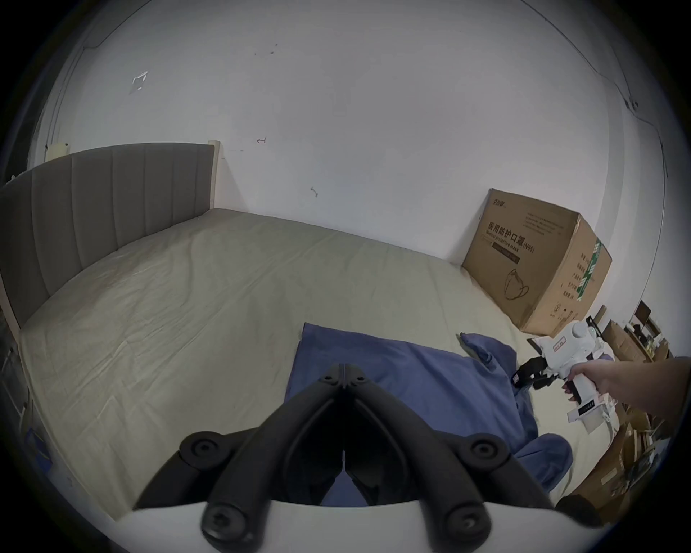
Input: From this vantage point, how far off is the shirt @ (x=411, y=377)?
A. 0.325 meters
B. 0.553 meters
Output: A
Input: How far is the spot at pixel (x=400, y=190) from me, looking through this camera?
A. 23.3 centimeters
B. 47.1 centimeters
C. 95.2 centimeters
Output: C
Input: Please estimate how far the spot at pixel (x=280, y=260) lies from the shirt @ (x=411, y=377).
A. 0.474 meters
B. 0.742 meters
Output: A
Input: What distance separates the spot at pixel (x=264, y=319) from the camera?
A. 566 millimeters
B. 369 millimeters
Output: B
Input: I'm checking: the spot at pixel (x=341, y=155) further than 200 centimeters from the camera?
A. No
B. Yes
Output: A
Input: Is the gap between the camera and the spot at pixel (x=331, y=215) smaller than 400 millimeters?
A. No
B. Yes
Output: A
